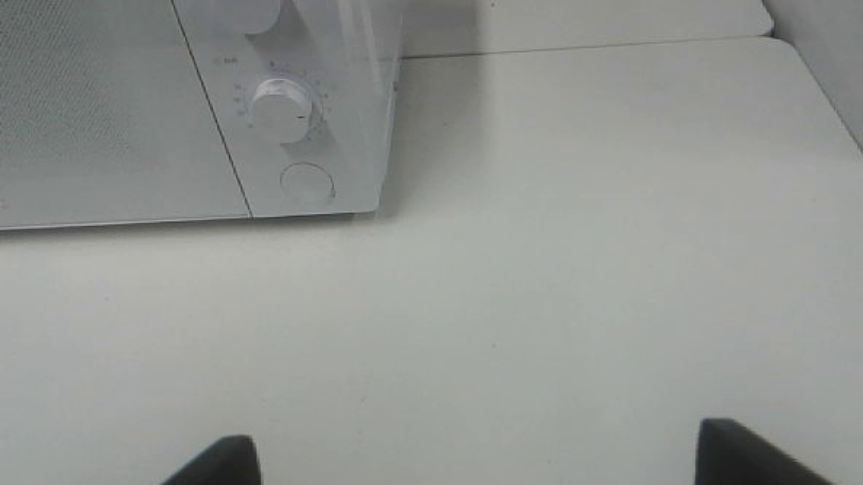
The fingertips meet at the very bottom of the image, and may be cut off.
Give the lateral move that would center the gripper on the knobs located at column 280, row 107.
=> About 10.5 cm to the left, I think.
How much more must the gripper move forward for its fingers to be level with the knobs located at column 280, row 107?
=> 35.2 cm along the approach axis.
